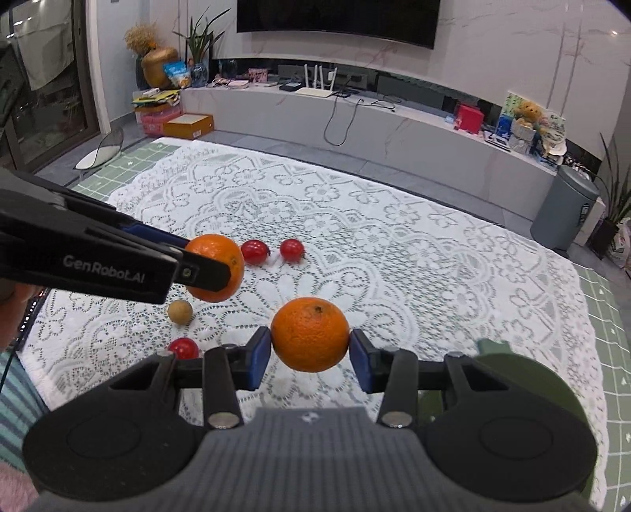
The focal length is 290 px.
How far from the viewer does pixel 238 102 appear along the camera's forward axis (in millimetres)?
1608

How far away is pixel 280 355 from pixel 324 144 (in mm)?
1608

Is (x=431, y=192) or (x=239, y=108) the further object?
(x=239, y=108)

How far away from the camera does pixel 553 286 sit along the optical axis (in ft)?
1.190

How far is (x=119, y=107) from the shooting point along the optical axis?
1.995 m

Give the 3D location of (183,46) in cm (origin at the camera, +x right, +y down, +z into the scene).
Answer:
(-95.9, -166.0, 163.0)

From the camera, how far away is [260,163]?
0.562 meters

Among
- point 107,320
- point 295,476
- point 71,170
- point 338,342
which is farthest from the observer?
point 71,170

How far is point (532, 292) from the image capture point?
1.163 feet

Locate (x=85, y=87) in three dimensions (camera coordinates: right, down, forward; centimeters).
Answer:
(-195.4, -154.9, 164.5)

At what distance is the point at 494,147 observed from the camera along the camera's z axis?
1174 mm

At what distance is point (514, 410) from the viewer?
5.0cm

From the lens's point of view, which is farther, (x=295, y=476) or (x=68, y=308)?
(x=68, y=308)

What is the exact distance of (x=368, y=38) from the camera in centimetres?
126.9

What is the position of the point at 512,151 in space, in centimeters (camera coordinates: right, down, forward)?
(104.5, -59.5, 118.9)

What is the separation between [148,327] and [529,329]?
18.32 inches

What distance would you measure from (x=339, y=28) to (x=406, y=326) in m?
1.636

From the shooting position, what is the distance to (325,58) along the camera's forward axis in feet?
4.770

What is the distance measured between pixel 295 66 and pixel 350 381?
1.867m

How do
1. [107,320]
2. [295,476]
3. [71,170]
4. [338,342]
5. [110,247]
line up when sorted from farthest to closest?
[71,170], [107,320], [338,342], [110,247], [295,476]

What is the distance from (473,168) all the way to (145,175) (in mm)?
1438

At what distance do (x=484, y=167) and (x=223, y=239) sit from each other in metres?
1.504

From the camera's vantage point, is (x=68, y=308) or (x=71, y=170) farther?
(x=71, y=170)
